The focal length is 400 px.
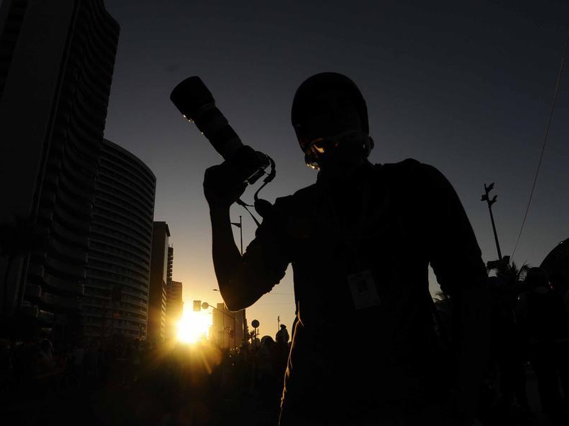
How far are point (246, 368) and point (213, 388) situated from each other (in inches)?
136

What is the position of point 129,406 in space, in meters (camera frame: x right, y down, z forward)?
(-4.24, 5.30, 10.91)

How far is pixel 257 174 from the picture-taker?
155 cm

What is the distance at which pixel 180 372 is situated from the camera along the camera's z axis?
37.3ft

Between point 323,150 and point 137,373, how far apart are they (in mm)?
19773

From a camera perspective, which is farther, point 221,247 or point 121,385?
point 121,385

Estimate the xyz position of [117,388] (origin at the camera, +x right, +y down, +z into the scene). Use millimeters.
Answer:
(-7553, 7913, 17920)

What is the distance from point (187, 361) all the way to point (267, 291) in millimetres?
11063

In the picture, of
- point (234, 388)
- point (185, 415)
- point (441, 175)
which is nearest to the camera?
point (441, 175)

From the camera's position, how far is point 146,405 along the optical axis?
10.9 meters

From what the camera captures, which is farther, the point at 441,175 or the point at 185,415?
the point at 185,415

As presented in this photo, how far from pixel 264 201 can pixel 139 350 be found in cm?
2107

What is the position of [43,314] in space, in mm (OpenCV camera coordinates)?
(-46408, 19395, 76193)

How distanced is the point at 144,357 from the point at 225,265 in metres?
17.9

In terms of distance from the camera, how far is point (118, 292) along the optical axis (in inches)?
1747

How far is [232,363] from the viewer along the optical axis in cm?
1997

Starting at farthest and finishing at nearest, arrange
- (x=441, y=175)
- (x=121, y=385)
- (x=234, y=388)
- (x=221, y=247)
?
(x=121, y=385) → (x=234, y=388) → (x=221, y=247) → (x=441, y=175)

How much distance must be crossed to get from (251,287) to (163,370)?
11.4 meters

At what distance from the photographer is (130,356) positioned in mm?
20166

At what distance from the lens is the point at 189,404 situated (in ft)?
35.4

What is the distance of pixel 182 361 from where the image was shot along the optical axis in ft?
37.4

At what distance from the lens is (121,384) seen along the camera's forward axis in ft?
65.3
